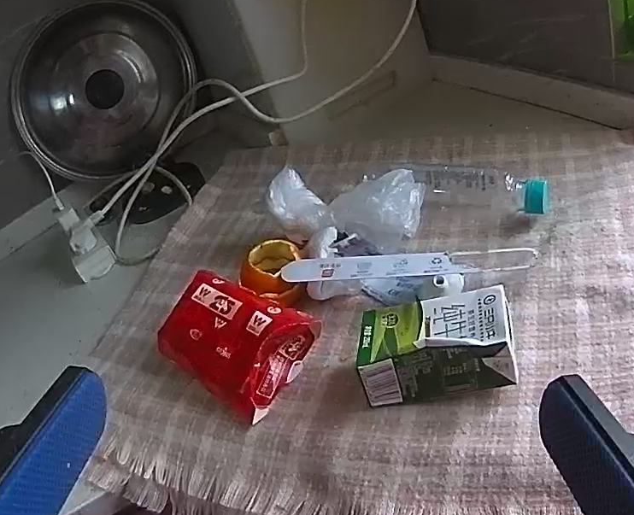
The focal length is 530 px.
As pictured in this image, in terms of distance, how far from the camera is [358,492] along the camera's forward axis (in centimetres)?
31.3

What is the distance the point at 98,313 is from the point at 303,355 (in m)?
0.286

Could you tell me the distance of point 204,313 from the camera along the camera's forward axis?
1.402ft

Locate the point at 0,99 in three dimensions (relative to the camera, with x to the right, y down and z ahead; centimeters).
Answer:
(-48.7, -23.3, 67.5)

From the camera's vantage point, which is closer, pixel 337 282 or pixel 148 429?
pixel 148 429

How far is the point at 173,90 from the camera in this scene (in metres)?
0.780

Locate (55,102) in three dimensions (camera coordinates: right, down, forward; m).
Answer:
(-0.396, -0.228, 0.700)

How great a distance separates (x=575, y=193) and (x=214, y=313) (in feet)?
1.167

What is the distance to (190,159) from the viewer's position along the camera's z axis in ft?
2.667

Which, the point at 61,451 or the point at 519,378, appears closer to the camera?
the point at 61,451

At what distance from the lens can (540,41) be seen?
581mm

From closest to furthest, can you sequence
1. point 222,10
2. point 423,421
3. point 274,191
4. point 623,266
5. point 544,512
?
point 544,512 < point 423,421 < point 623,266 < point 274,191 < point 222,10

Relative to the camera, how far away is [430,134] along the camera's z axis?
652 millimetres

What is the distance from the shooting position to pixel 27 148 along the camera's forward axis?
2.382 feet

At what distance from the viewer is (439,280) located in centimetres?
40.8

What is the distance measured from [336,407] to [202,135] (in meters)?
0.630

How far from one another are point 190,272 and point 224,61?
1.099 ft

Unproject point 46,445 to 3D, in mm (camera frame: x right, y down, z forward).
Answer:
(-49, 35, 83)

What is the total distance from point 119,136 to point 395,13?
458mm

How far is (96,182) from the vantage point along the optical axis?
0.787 metres

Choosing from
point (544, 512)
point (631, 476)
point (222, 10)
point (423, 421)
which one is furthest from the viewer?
point (222, 10)

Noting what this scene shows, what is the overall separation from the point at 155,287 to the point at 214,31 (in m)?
0.370

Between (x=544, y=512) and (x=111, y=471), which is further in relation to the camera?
(x=111, y=471)
